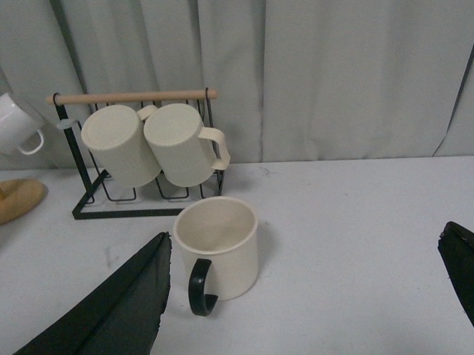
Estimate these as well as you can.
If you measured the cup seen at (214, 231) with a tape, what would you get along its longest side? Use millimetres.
Best guess, 118 mm.

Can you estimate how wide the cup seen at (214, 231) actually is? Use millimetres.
Just about 76 mm.

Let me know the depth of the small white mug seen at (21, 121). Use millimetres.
About 482 mm from the camera.

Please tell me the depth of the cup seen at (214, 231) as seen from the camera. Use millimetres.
It's 428 mm away.

